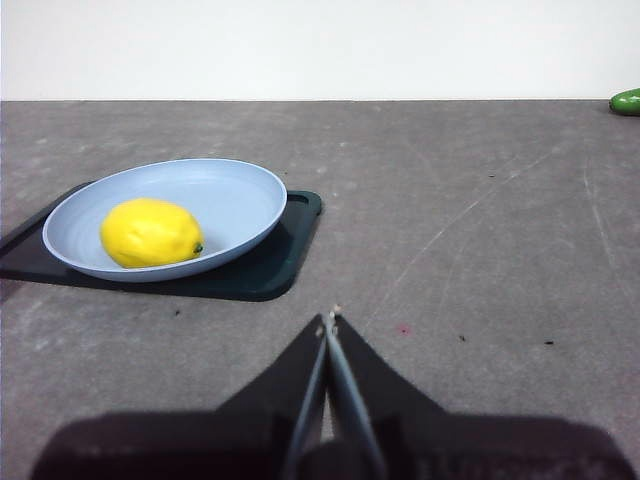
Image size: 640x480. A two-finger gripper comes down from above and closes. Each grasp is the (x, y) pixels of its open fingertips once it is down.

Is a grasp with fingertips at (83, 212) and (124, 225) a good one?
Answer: Yes

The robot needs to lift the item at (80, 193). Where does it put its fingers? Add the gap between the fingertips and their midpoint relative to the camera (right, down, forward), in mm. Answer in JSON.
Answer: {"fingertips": [[47, 281], [115, 245]], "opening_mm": 58, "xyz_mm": [-196, 19, 363]}

